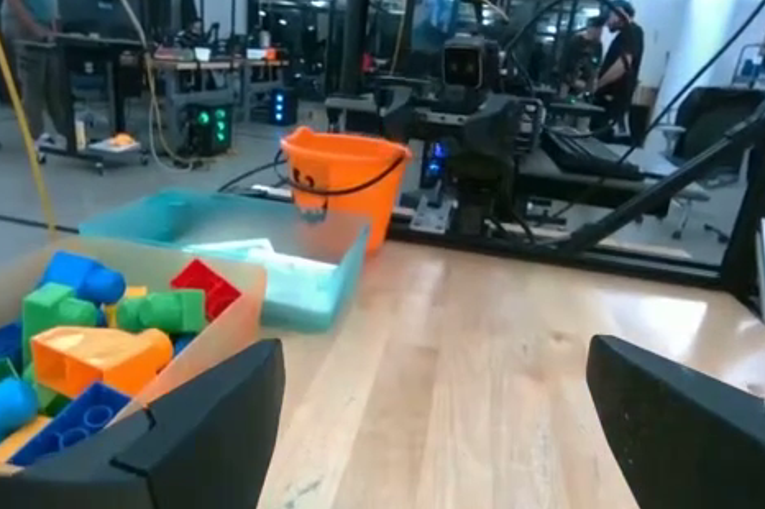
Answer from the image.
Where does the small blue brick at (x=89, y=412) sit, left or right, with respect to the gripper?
left
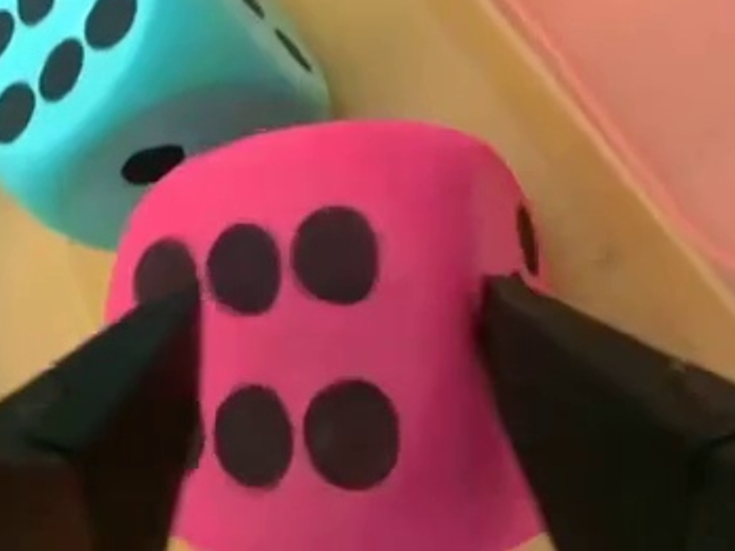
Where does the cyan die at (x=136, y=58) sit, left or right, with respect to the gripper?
left
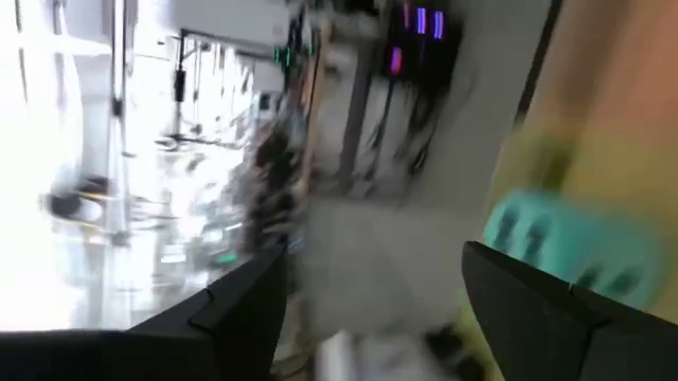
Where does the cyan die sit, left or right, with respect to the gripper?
right
